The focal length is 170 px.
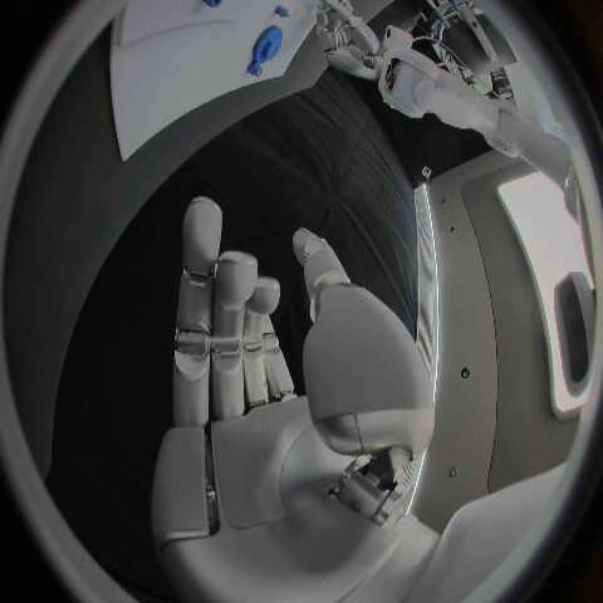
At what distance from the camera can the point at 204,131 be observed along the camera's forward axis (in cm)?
22.4

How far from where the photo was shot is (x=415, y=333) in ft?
3.714

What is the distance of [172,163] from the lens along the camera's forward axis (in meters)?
0.207

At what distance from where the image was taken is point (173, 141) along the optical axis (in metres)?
0.174

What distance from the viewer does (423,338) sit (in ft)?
3.624
